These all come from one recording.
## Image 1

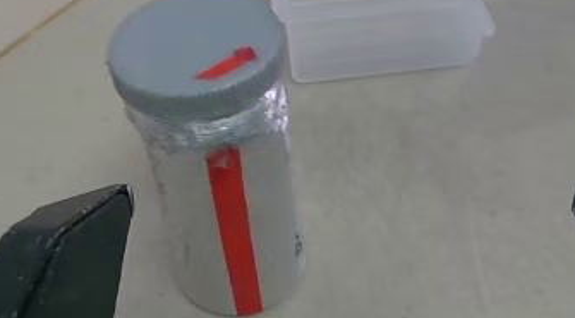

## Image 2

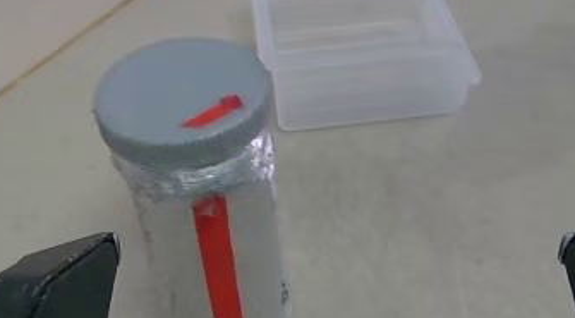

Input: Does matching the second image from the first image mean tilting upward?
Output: yes
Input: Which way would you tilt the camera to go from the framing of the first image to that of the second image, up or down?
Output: up
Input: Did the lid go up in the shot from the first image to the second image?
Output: no
